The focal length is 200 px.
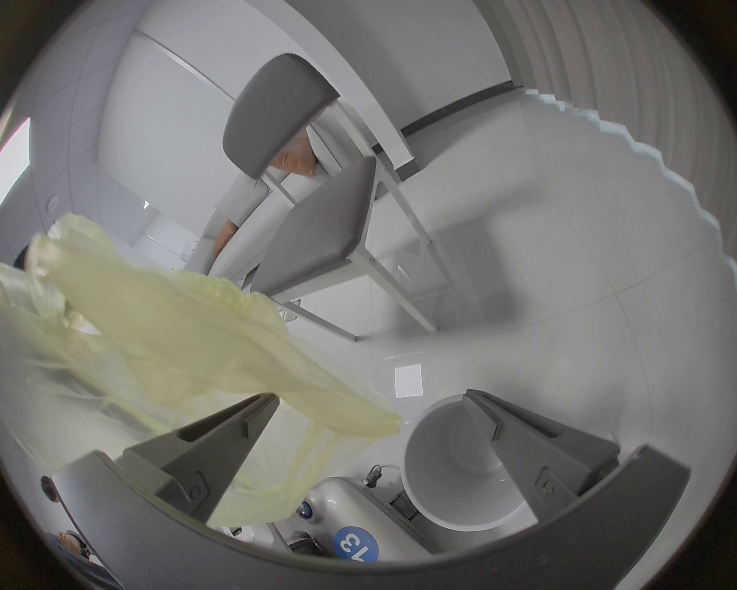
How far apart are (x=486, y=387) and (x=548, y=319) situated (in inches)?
9.67

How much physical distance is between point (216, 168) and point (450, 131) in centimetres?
221.0

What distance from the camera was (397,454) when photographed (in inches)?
19.22

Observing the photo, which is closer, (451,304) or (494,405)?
(494,405)

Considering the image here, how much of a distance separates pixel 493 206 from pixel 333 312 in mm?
839

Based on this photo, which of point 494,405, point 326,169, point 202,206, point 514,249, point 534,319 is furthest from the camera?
point 202,206

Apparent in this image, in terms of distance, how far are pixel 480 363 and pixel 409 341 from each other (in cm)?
23.6

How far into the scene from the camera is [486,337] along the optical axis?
19.75 inches

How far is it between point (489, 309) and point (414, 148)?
1.367 m

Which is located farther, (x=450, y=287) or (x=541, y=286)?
(x=450, y=287)

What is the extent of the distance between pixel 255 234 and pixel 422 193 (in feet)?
4.132

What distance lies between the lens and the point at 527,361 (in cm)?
40.7

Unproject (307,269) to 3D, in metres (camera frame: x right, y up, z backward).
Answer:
(-0.109, 0.046, -0.351)

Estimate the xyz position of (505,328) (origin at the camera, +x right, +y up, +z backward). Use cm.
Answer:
(37.9, -9.3, -47.8)

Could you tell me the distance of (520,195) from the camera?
1.998 ft

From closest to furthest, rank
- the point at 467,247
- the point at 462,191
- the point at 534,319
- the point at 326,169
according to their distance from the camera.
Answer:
the point at 534,319
the point at 467,247
the point at 462,191
the point at 326,169

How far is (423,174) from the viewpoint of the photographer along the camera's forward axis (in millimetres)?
1039

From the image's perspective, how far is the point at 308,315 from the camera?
623 millimetres

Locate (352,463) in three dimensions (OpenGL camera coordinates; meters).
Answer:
(-0.050, -0.566, -0.545)

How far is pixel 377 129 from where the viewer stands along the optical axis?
34.89 inches

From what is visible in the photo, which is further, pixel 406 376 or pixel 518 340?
pixel 406 376

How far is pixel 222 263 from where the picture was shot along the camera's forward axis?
176.5cm

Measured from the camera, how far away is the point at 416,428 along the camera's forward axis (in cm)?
30.2
